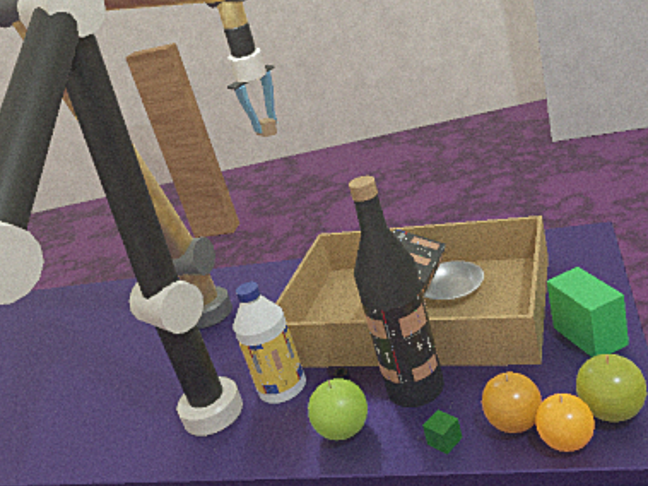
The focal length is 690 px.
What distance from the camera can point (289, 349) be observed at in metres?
0.947

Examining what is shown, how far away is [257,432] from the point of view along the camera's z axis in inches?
36.40

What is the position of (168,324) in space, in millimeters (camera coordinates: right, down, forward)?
(-189, 98, 860)

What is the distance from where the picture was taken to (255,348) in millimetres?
923

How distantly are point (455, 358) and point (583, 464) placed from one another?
227 millimetres

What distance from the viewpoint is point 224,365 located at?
1076 millimetres

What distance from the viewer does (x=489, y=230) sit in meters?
1.095

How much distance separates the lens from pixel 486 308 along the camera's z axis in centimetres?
101.4

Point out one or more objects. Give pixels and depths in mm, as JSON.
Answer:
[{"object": "bowl", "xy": [453, 281], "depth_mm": 1092}, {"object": "block", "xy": [441, 432], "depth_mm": 793}, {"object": "bottle", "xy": [394, 305], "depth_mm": 812}]

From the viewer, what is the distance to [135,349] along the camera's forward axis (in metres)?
1.186

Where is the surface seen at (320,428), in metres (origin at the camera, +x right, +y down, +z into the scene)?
(-0.003, 0.221, 0.844)

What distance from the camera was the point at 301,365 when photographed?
1.018m

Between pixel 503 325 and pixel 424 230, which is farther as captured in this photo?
pixel 424 230

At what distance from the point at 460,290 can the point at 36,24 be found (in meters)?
0.688

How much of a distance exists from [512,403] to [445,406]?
11.9 cm

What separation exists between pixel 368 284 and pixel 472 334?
0.590 feet
